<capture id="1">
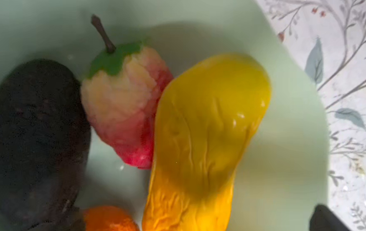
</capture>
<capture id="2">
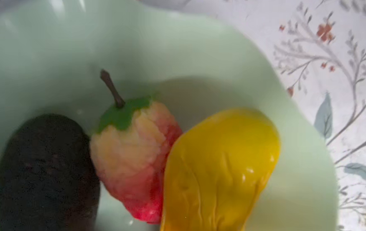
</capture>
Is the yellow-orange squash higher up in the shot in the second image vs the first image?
no
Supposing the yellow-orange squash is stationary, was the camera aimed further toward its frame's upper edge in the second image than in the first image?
yes
